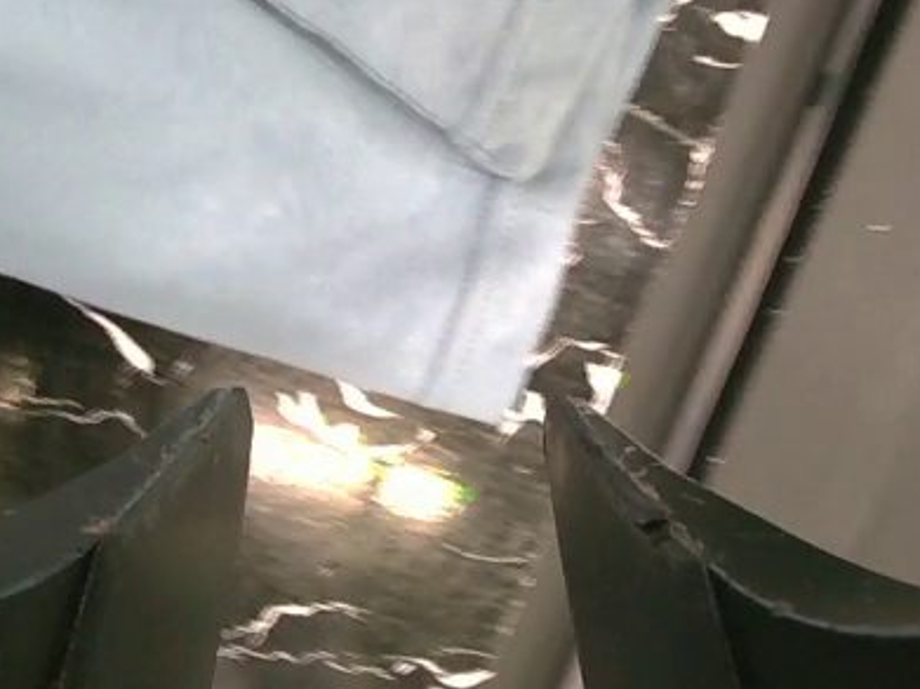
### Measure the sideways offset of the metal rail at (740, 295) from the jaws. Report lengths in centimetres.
right 9.6 cm

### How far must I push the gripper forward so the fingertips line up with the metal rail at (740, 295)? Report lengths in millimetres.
89 mm

